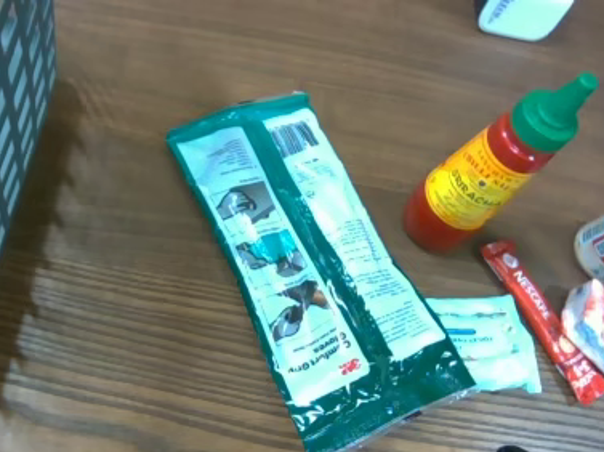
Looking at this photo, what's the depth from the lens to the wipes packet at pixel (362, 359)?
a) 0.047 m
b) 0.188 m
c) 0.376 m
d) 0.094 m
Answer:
c)
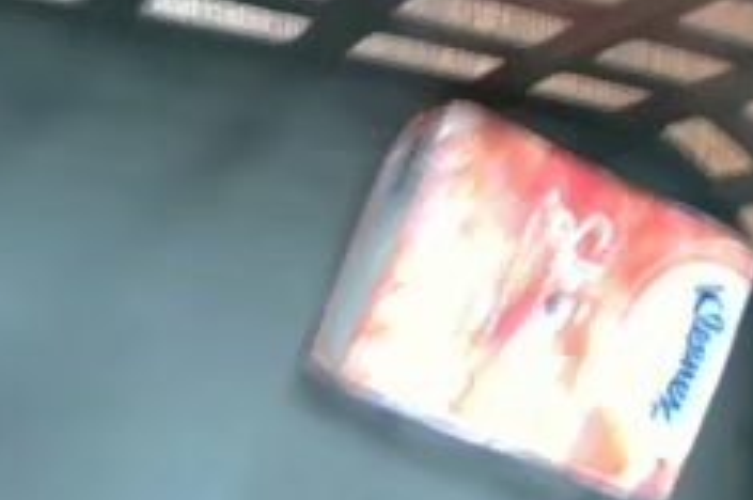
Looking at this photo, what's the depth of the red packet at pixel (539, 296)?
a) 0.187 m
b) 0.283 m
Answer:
a)
